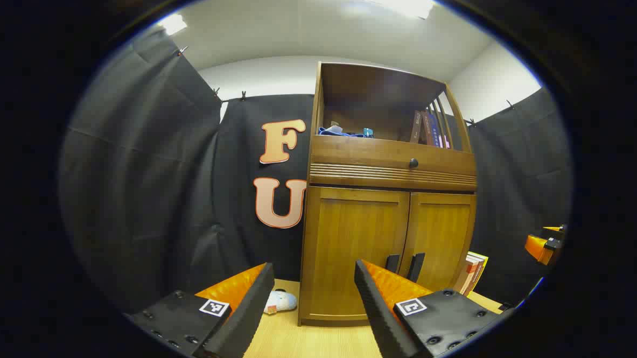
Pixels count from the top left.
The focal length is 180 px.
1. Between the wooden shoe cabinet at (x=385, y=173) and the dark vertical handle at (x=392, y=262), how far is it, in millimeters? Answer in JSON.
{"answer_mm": 275}
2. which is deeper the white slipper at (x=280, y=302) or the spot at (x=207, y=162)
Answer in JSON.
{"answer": "spot at (x=207, y=162)"}
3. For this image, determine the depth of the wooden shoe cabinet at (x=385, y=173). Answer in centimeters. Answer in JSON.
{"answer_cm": 43.2}
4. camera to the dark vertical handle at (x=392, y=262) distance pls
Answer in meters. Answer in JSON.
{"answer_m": 0.374}
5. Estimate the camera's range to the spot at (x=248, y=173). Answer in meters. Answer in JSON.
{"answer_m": 1.009}
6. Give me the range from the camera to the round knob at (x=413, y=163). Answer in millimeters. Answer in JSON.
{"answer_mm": 421}
